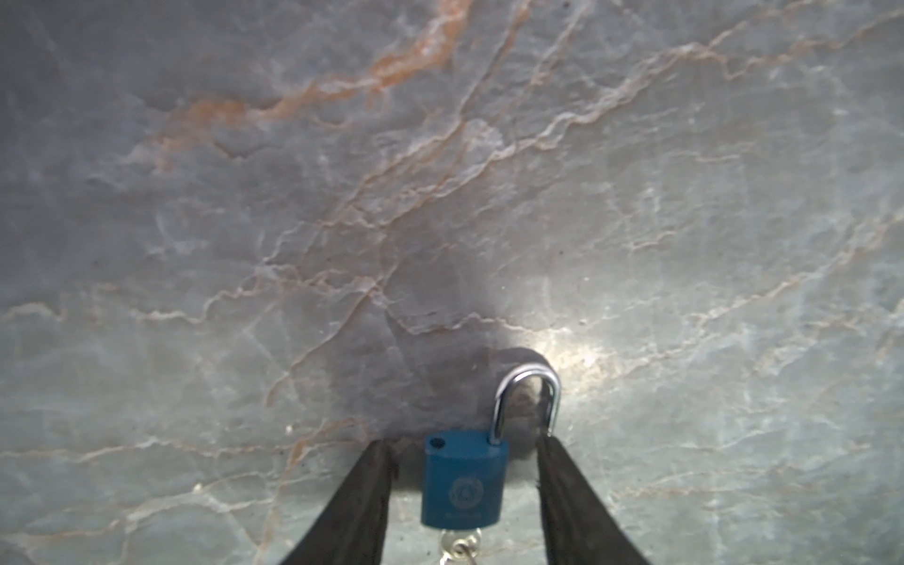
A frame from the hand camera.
Question: In the gripper frame, how far must I translate up or down so I'm aligned with the shackle, in centimetres?
Answer: up: 1.6 cm

Question: How far would the fingers have to move in a straight line to touch the blue padlock, in centimetres?
Answer: 0.6 cm

Question: I want to touch the key. How should I move, in my own frame, in centimetres?
Answer: right: 0.0 cm / down: 3.8 cm / back: 0.2 cm

Question: Sideways distance, fingertips to the shackle, in centimetres?
Answer: right: 2.3 cm

Question: What distance separates the shackle from the camera, in centimetres?
Answer: 9.8 cm

